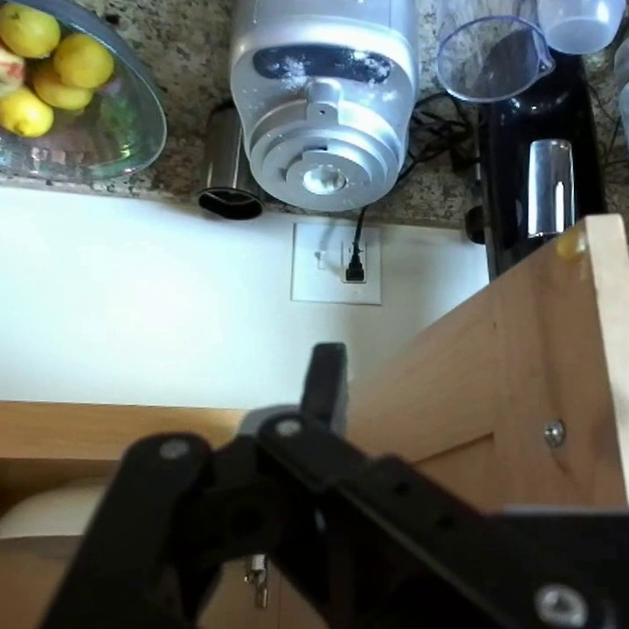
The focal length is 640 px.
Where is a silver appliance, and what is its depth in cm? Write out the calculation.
Location: (323, 59)
Endpoints: (237, 105), (413, 105)
Span in pixels = 413 - 237 = 176 px
Real span: about 18.9 cm
Depth = focal length * real span / span in pixels = 640 * 18.9 / 176 = 68.7 cm
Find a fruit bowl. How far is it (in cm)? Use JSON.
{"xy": [47, 110], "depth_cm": 78.7}
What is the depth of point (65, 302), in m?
0.817
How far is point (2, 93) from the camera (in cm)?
73.9
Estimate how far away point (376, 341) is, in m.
0.880
